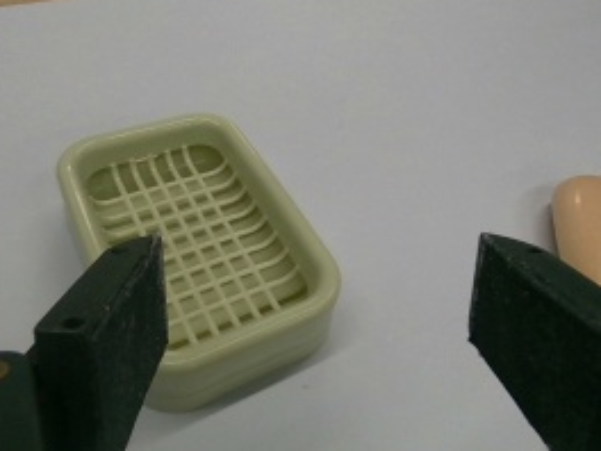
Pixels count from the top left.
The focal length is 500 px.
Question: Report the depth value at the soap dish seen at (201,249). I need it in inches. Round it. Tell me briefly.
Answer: About 8 in from the camera.

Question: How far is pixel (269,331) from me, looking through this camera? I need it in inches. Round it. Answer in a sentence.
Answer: I'd say 7 in.

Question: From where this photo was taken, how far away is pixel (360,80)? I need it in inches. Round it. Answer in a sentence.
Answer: It's roughly 13 in from the lens.

